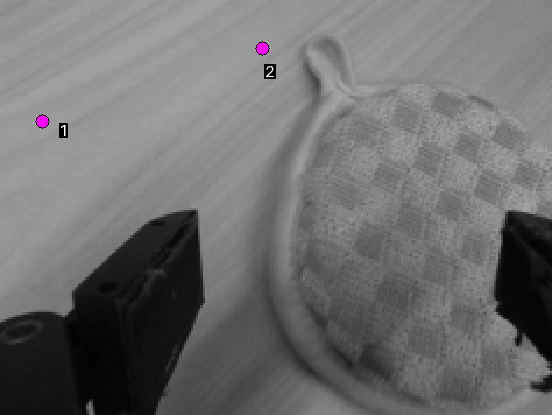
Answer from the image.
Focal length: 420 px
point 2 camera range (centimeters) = 16.1
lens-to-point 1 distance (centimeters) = 14.1
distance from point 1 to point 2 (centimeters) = 8.0
